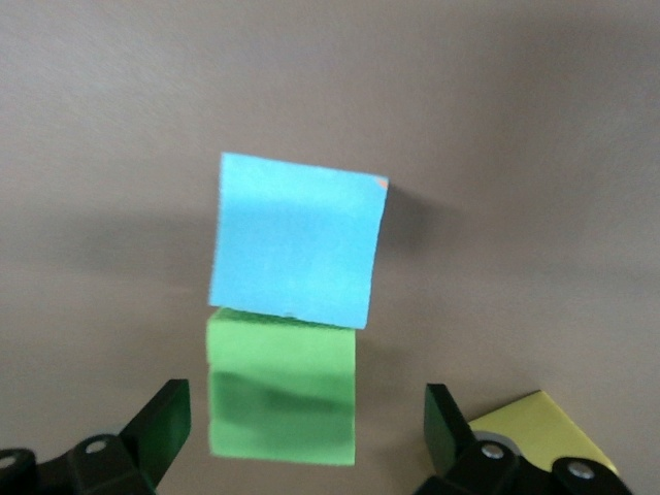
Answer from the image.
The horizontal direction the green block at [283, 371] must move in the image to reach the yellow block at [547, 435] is right.
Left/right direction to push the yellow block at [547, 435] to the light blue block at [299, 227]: left.
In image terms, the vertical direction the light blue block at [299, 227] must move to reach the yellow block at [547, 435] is down.
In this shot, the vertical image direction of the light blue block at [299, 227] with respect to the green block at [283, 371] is up.
